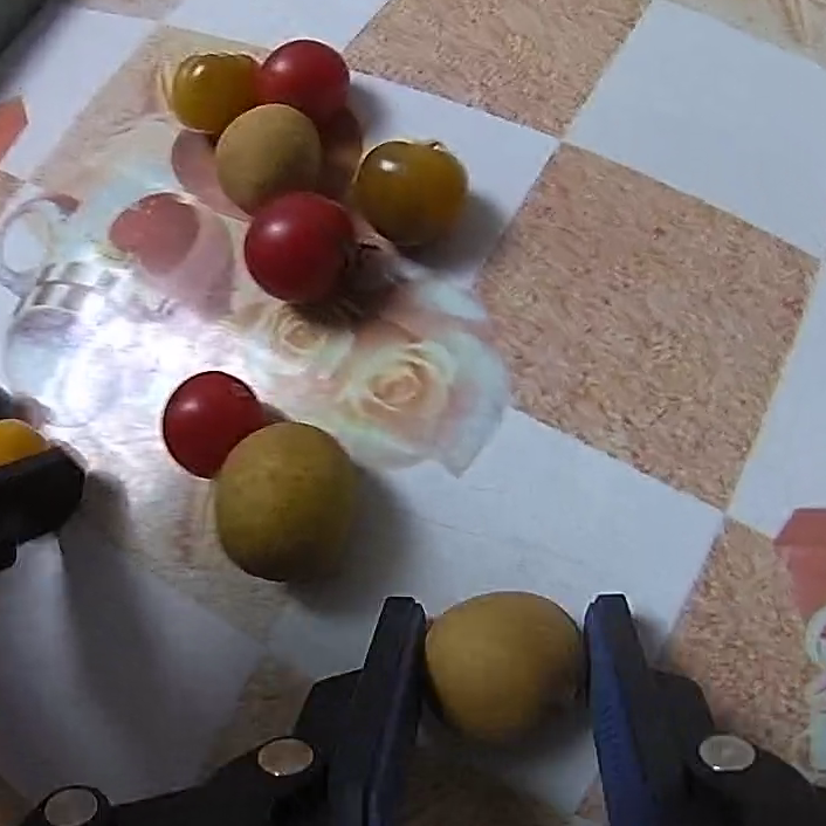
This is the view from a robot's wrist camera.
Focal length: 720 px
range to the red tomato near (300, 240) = 12.9 centimeters
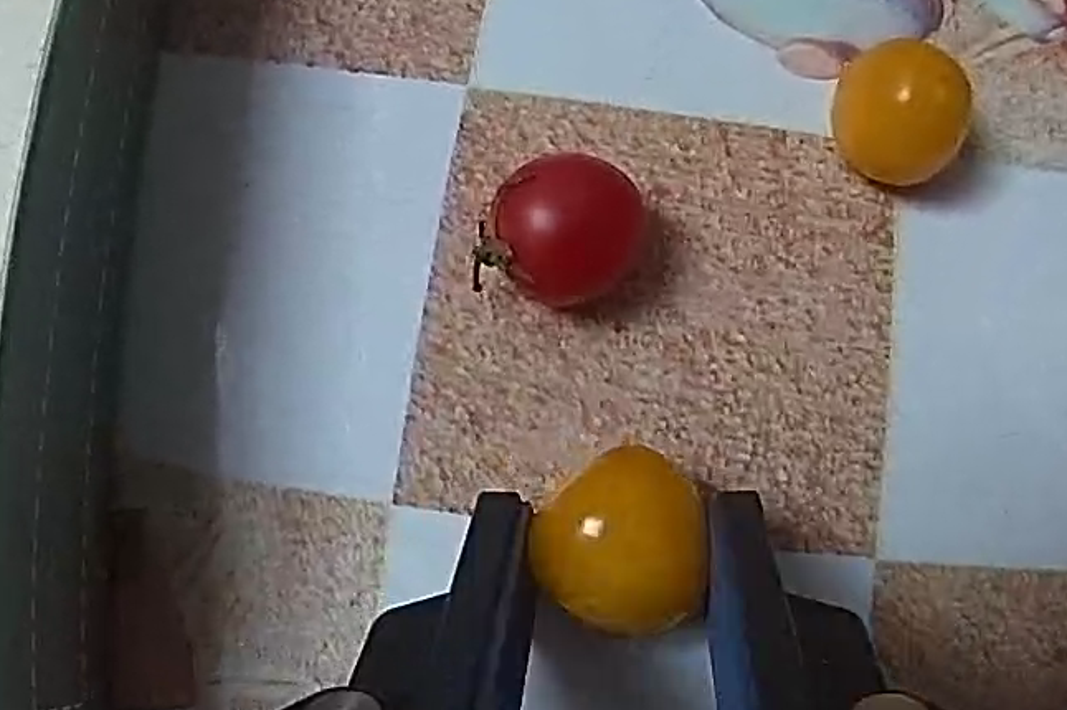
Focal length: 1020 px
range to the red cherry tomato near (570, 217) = 12.7 centimeters
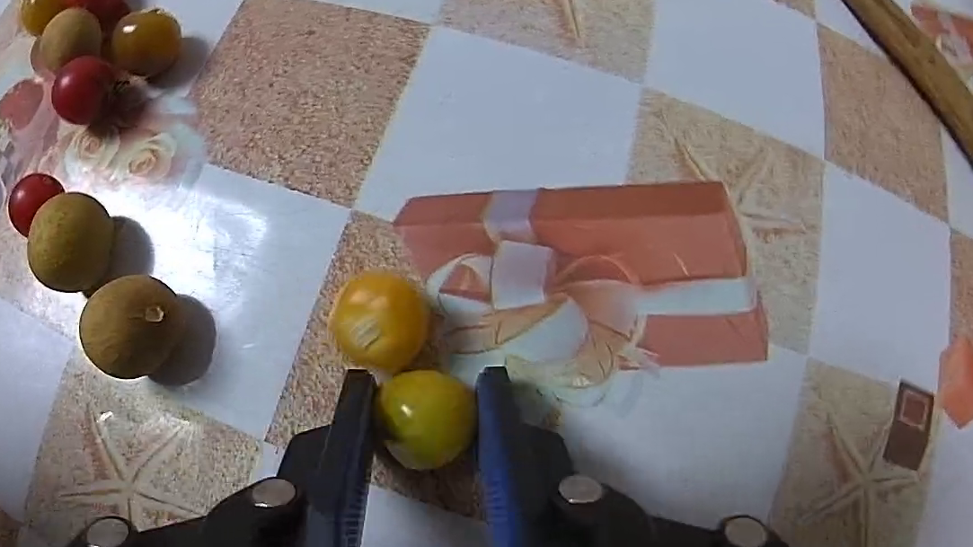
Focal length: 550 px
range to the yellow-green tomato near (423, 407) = 11.1 centimeters
